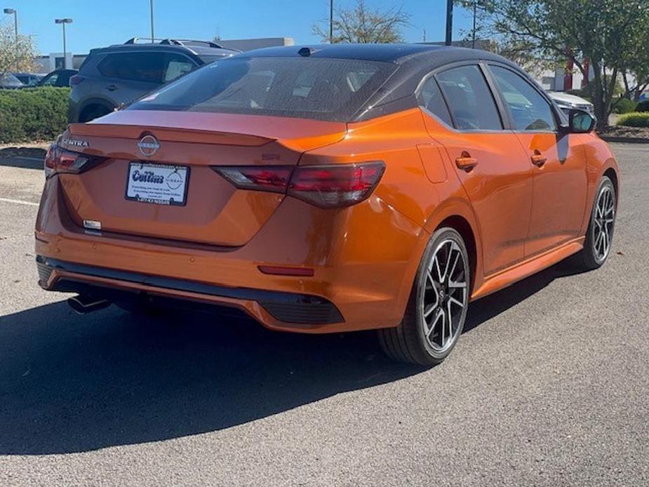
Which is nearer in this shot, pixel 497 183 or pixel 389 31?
pixel 497 183

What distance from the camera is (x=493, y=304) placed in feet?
18.9

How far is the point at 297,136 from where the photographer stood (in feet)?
12.5

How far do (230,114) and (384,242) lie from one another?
3.24 ft

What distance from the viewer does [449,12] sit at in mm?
22422

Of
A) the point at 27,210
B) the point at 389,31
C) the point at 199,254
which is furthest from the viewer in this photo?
the point at 389,31

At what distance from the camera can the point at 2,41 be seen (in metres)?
44.7

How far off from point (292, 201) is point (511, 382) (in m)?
1.51

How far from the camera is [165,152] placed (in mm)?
3893

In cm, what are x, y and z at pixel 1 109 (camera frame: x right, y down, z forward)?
(-604, -250, 1606)

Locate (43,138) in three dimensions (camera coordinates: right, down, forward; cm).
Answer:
(-558, -208, 1706)

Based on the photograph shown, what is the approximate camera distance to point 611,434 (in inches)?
146

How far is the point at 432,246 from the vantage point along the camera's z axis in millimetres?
4234

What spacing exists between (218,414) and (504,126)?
8.31 feet

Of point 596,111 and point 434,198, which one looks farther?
point 596,111

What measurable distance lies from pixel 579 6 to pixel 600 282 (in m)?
20.0

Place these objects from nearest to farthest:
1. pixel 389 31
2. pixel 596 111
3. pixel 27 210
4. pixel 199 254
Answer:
pixel 199 254 < pixel 27 210 < pixel 596 111 < pixel 389 31

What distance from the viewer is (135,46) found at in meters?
13.2

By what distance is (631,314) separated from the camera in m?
5.54

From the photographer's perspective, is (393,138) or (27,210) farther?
(27,210)

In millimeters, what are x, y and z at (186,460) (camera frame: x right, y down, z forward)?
(-545, 861, 3410)

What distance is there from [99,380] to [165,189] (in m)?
1.06

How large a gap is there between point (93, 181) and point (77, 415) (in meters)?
1.10
